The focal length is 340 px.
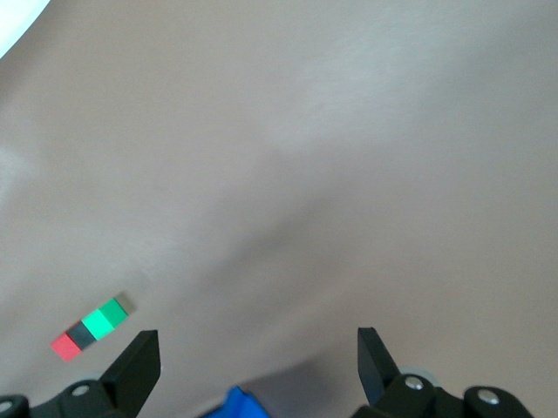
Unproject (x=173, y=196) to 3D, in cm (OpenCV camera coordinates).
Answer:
(-14.3, -1.8, 44.4)

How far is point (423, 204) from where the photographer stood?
40.5cm

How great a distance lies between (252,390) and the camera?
1.642 ft

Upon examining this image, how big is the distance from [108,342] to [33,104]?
0.357 metres

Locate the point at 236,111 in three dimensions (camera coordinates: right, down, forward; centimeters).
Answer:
(-5.4, -11.9, 40.7)

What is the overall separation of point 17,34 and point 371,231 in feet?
1.645

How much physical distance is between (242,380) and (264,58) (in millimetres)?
445

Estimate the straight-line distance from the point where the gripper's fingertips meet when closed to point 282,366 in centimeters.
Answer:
36.1

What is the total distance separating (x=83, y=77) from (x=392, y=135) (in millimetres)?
388

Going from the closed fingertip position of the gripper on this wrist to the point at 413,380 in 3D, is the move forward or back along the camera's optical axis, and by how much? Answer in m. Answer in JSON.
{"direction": "back", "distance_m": 0.061}

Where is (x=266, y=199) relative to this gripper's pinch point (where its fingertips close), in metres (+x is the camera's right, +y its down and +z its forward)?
(-0.008, -0.073, 0.265)

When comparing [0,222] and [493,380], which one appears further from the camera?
[0,222]

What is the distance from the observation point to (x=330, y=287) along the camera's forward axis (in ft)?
1.463

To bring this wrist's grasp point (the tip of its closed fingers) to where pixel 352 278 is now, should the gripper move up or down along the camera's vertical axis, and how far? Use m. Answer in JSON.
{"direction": "down", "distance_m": 0.029}

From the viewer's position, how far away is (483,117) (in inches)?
14.69

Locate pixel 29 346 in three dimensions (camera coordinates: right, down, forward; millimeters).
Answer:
(-404, 218, 536)

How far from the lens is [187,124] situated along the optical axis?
41.9 centimetres

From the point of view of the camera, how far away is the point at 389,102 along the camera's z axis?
0.382 meters

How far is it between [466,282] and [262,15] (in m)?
0.403

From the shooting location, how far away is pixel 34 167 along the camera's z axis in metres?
0.459

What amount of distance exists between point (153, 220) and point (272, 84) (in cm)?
23.8

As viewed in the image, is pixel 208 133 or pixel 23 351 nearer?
pixel 208 133

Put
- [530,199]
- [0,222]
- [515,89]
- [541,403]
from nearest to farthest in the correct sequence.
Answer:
[515,89] → [530,199] → [541,403] → [0,222]

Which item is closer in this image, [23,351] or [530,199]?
[530,199]

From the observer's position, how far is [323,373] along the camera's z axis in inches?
18.82

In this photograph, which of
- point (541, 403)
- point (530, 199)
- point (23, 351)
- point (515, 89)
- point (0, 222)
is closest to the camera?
point (515, 89)

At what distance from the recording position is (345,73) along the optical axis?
381mm
